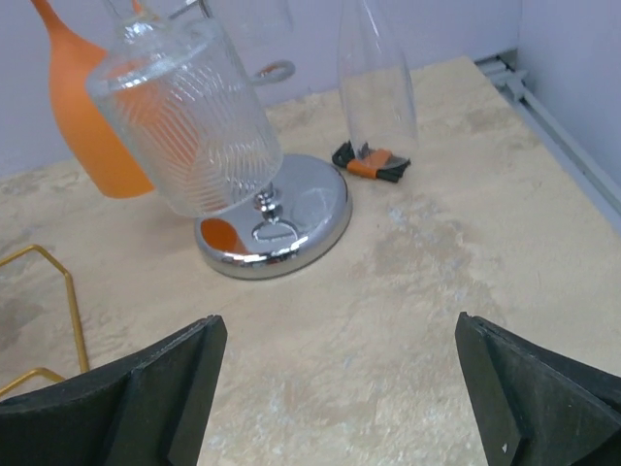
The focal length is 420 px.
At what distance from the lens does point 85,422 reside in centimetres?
7.0

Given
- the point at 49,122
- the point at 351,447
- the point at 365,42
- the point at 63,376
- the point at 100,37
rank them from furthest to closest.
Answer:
the point at 49,122
the point at 100,37
the point at 63,376
the point at 365,42
the point at 351,447

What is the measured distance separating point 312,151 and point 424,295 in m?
0.23

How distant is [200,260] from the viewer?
0.39 meters

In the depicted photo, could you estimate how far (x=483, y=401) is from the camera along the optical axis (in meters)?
0.11

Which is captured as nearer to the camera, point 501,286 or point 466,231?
point 501,286

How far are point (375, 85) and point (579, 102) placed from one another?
25.3cm

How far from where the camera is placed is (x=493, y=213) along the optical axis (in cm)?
33.7

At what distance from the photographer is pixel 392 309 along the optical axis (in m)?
0.30

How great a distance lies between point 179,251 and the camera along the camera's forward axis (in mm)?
405

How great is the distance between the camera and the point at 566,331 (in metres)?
0.26

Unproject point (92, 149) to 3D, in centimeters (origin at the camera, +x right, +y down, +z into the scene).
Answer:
(-15.7, -6.0, 31.8)

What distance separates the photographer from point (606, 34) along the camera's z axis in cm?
34.7

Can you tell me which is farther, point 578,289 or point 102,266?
point 102,266

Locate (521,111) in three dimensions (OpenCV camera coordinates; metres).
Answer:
(0.236, -0.136, 0.452)

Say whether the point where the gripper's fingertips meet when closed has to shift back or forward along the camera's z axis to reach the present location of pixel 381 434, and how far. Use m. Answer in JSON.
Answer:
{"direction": "forward", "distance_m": 0.097}

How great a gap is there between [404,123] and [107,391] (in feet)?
1.00

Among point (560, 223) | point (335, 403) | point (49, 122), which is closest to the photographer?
point (335, 403)

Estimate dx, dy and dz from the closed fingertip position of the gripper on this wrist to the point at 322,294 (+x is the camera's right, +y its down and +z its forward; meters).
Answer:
(-0.001, 0.020, 0.179)

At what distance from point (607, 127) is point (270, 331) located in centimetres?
35.8

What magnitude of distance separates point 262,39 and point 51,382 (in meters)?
0.41

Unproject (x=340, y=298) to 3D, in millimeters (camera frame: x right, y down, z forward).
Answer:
(23, 50, 320)

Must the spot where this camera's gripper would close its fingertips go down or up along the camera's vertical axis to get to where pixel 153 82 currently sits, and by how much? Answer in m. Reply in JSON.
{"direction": "up", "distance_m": 0.094}

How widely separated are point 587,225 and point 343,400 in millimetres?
226

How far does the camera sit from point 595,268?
0.28m

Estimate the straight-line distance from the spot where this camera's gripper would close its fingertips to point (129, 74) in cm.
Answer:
14.0

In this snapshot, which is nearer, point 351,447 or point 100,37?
point 351,447
